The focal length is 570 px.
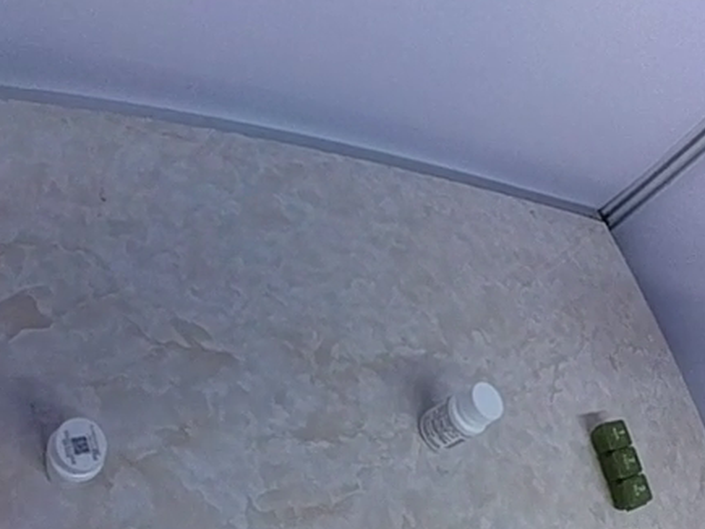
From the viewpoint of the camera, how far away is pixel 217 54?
462mm

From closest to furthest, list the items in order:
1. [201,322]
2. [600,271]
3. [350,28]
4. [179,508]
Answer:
[179,508]
[201,322]
[350,28]
[600,271]

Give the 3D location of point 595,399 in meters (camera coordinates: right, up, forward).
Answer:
(0.253, -0.139, 0.547)

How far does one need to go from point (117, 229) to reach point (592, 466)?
18.07 inches

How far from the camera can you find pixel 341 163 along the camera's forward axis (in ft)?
1.801

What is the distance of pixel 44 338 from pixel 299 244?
21.5cm

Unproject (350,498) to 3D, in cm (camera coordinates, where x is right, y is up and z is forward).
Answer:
(-0.2, -15.0, 34.7)

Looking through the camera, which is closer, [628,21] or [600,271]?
[628,21]

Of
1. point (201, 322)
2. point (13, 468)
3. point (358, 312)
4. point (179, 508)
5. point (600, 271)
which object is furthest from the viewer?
point (600, 271)

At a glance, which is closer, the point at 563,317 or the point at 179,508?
the point at 179,508

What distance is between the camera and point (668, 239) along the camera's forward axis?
2.640 feet

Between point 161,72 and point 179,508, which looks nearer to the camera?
point 179,508

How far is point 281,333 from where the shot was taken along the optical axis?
0.396 meters

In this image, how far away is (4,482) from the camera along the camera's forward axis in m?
0.244

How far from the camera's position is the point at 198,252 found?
0.399 metres

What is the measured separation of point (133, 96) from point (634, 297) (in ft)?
2.227

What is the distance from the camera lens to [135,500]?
10.93 inches

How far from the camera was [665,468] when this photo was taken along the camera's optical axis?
550 mm

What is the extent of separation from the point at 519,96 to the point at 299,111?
24.7cm

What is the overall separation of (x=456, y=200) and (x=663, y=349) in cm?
37.3

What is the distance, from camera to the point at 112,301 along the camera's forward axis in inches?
13.45

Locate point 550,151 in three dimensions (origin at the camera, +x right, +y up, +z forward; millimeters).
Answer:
(258, 150, 712)

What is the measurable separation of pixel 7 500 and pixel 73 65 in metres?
0.344
